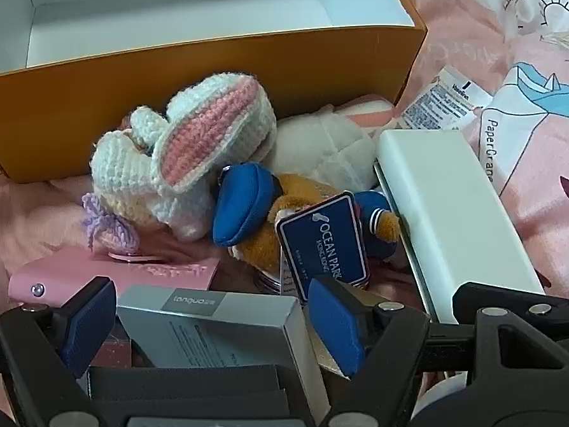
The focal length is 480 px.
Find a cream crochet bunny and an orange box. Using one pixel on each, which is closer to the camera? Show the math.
Cream crochet bunny: at (154, 171), depth ≈ 23.5 cm
Orange box: at (111, 2), depth ≈ 45.0 cm
Compare the depths: 23.5 < 45.0
Closer to the camera: cream crochet bunny
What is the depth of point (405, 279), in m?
0.251
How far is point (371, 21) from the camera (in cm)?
34.8
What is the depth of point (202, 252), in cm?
27.4
